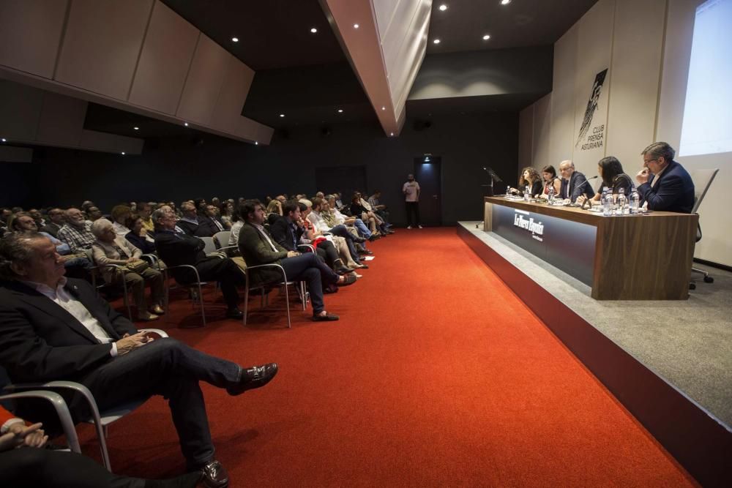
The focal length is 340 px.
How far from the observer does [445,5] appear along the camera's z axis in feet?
18.7

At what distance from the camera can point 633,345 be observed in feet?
6.34

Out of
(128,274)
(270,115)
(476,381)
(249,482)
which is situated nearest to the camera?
(249,482)

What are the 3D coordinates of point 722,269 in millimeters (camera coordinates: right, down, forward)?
(3961, 285, 3801)

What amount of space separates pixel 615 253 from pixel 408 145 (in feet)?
28.5

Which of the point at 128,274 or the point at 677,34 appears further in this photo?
the point at 677,34

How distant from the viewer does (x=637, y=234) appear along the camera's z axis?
8.16 ft

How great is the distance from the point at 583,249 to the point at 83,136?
1200 centimetres

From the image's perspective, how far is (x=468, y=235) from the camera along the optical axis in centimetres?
737

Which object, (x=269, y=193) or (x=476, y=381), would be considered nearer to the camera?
(x=476, y=381)

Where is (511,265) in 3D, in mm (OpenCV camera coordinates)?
(1737, 254, 4086)

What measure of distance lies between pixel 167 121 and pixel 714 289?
853 centimetres

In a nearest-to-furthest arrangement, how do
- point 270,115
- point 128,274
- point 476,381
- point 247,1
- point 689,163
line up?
1. point 476,381
2. point 128,274
3. point 689,163
4. point 247,1
5. point 270,115

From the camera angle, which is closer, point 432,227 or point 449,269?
point 449,269

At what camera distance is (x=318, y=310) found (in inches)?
132

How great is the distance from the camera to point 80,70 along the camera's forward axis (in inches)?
173

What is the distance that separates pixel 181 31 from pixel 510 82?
6.69 metres

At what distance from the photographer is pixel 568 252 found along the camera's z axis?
11.3 ft

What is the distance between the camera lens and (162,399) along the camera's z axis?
2.23 meters

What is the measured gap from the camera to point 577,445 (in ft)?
5.40

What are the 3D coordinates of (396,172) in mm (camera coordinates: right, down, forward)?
(960, -2268, 10805)

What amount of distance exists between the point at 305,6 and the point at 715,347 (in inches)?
238

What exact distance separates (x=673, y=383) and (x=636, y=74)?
519 centimetres
